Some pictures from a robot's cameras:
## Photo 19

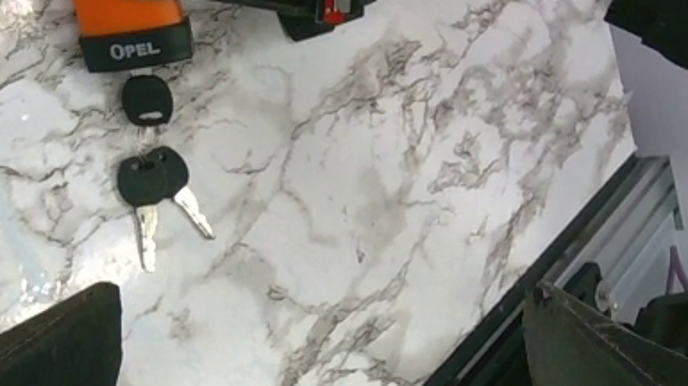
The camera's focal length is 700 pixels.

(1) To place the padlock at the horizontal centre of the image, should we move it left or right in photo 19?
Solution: right
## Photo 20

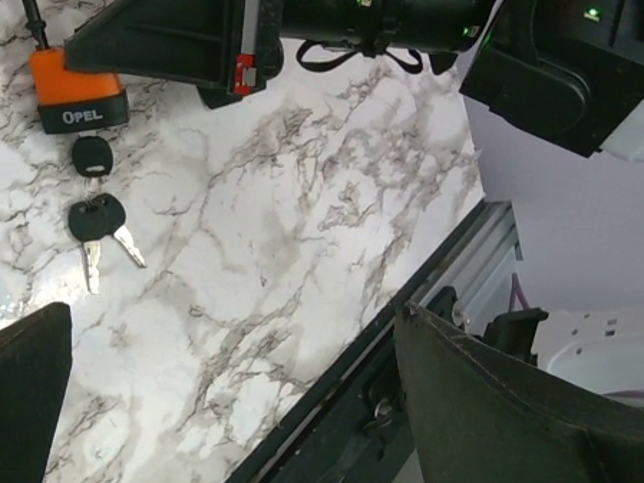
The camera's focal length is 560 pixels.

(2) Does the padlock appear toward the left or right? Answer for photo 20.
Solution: left
